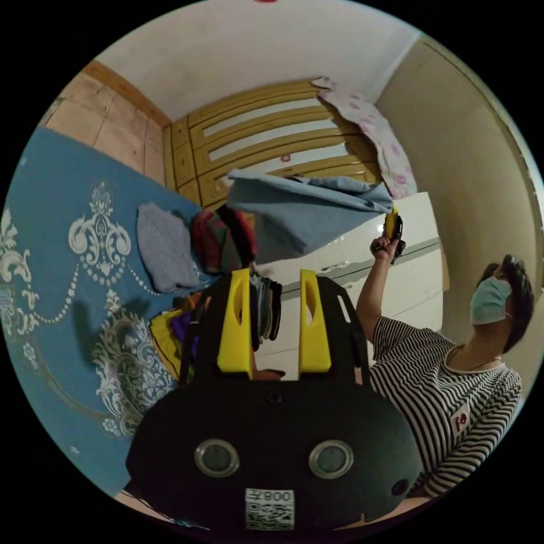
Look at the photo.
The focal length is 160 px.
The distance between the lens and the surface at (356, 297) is 1.28 m.
